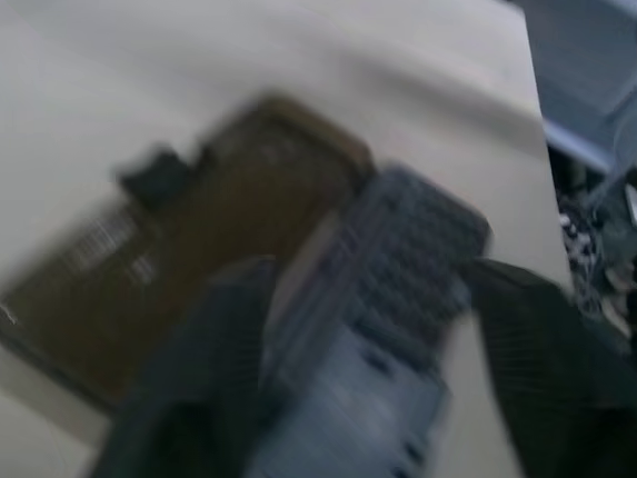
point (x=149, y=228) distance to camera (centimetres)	19.5
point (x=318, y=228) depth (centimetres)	22.7
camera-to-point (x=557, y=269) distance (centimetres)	29.3
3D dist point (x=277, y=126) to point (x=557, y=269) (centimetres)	20.9
